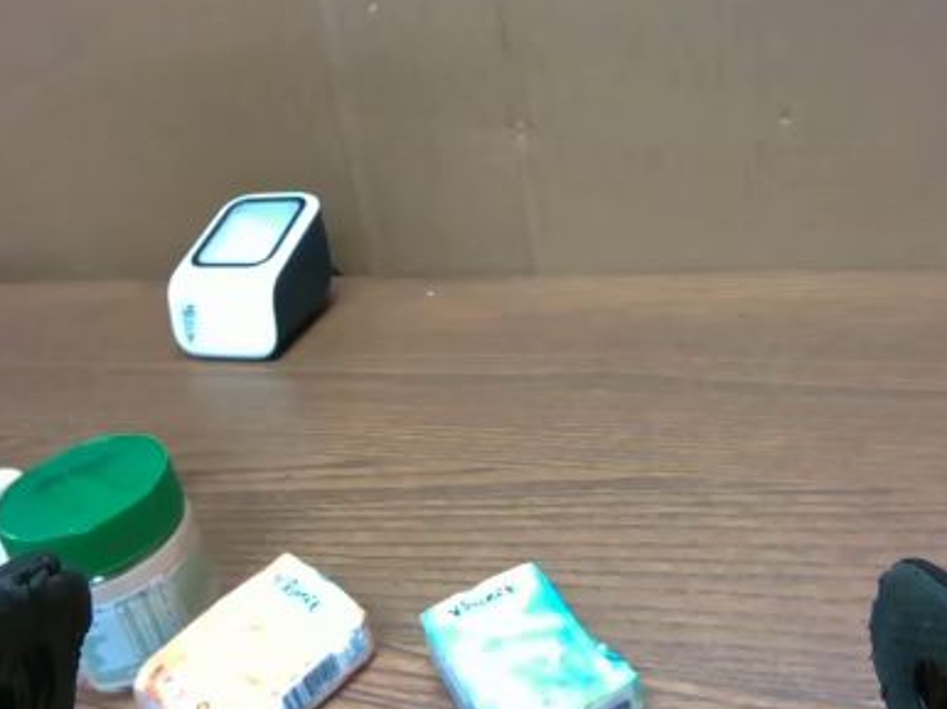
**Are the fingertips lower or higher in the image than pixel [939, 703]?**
higher

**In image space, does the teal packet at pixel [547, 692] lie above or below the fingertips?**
below

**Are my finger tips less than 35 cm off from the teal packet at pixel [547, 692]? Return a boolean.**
true

